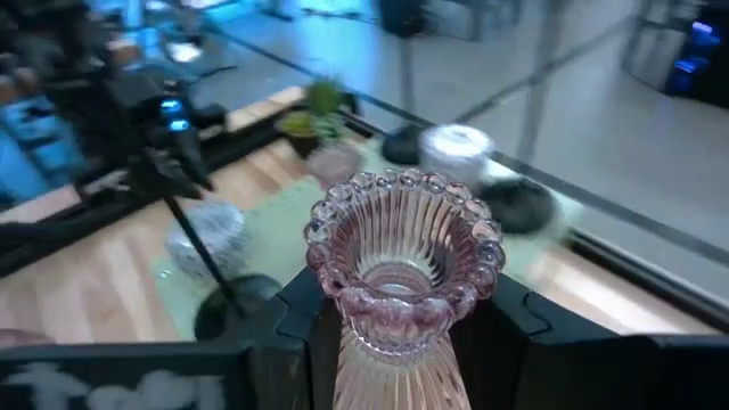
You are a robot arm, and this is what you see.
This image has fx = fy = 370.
[INFO] the spot at (627, 126) depth from viewpoint: 2.03m.
[INFO] the spot at (674, 82) or the spot at (662, 140) nearer camera: The spot at (662, 140).
[INFO] depth margin the spot at (629, 52) over the spot at (130, 270): 2.05m.
[INFO] depth reading for the spot at (132, 183): 0.40m.
[INFO] the spot at (272, 34) range from camera: 3.81m.
